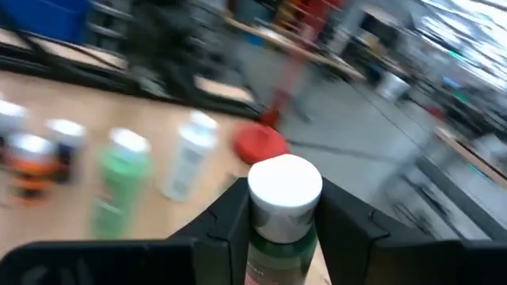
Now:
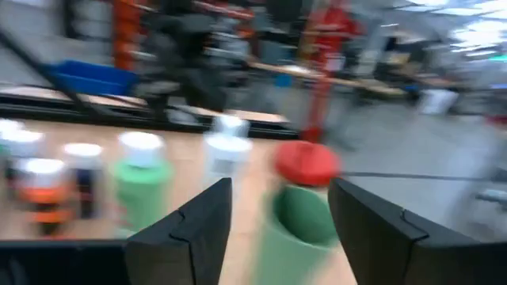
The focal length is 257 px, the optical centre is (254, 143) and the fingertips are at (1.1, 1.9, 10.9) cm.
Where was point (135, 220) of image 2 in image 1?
[118, 199]
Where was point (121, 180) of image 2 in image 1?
[110, 170]
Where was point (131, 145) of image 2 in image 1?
[121, 145]
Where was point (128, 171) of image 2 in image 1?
[116, 163]
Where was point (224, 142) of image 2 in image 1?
[194, 136]
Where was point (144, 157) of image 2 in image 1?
[131, 156]
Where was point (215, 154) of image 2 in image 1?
[185, 144]
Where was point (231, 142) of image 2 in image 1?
[200, 137]
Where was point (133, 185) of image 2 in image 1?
[120, 176]
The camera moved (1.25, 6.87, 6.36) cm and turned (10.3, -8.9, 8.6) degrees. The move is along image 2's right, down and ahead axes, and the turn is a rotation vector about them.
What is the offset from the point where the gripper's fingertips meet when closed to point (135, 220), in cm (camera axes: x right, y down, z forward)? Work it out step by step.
In image 1: (118, 199)
Lens distortion: small
With the camera's turn undone = (118, 199) rotated by (-10.3, 8.9, -8.6) degrees = (172, 262)
Disparity in y = 262 - 220 = 42 px
Pixels from centre = 262 - 143 = 119 px
Depth = (focal length * move down - pixels from centre * move ahead) / disparity = (257 * 6.87 - 119 * 6.36) / 42 = (1765.59 - 756.84) / 42 = 1008.75 / 42 = 24.0 cm
Right of the camera = (x - centre x) * depth / focal length = (135 - 254) * 24.0 / 257 = -11.1 cm
Down from the camera = (y - centre y) * depth / focal length = (220 - 143) * 24.0 / 257 = 7.2 cm
Offset = (right, down, depth) - fingertips = (-11.1, 7.2, 24.0) - (1.1, 1.9, 10.9) = (-12.2, 5.3, 13.1) cm
Between the fingers? no
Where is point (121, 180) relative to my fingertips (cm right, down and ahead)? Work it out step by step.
In image 1: (110, 170)
Lens distortion: small
With the camera's turn undone = (110, 170) rotated by (-10.3, 8.9, -8.6) degrees = (163, 232)
Disparity in y = 232 - 180 = 52 px
Pixels from centre = 232 - 143 = 89 px
Depth = (focal length * move down - pixels from centre * move ahead) / disparity = (257 * 6.87 - 89 * 6.36) / 52 = (1765.59 - 566.04) / 52 = 1199.55 / 52 = 23.1 cm
Right of the camera = (x - centre x) * depth / focal length = (121 - 254) * 23.1 / 257 = -12.0 cm
Down from the camera = (y - centre y) * depth / focal length = (180 - 143) * 23.1 / 257 = 3.3 cm
Offset = (right, down, depth) - fingertips = (-12.0, 3.3, 23.1) - (1.1, 1.9, 10.9) = (-13.1, 1.4, 12.2) cm
Between the fingers? no
